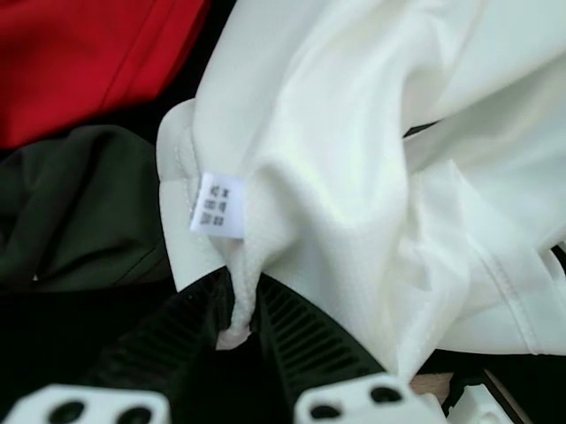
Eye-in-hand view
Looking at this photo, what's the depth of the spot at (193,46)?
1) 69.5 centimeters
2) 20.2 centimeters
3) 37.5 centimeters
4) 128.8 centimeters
2
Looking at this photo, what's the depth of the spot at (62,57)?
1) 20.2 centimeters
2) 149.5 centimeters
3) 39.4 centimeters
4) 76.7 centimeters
1
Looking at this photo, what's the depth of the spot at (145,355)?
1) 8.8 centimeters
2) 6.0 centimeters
1
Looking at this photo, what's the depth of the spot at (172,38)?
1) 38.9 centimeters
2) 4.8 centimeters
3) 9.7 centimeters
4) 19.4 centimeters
4
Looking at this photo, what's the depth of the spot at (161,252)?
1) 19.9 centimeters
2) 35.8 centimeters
1
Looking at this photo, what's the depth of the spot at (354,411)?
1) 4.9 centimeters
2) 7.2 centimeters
2
